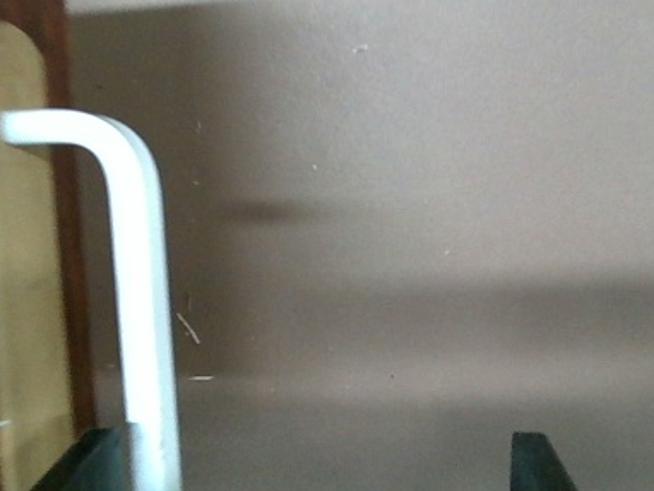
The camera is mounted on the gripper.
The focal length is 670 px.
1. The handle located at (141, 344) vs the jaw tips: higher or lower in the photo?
In the photo, the handle located at (141, 344) appears higher than the jaw tips.
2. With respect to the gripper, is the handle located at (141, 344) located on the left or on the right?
For alignment with the handle located at (141, 344), the direction of travel is left.
